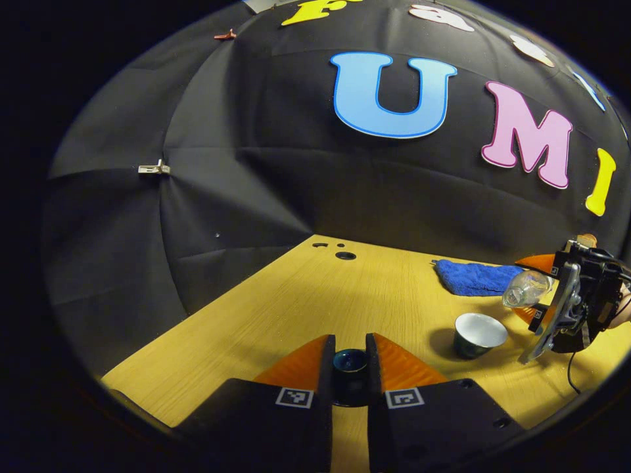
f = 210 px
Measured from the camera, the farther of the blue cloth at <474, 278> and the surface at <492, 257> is the surface at <492, 257>.
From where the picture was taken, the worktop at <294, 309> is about 12.6 in away.
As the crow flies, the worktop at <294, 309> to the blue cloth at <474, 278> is 16.1 in.
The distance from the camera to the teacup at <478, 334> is 7.7 in.
